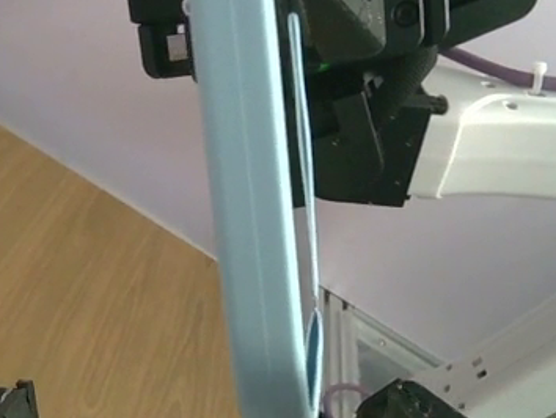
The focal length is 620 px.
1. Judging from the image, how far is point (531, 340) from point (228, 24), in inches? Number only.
16.3
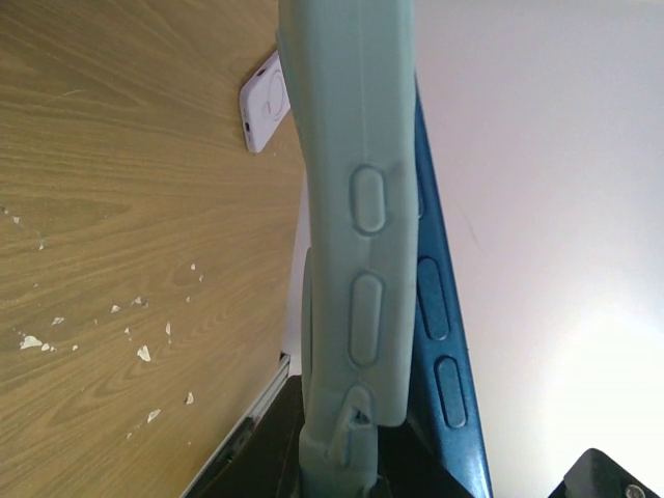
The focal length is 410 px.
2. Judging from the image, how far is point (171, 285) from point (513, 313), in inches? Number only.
24.1
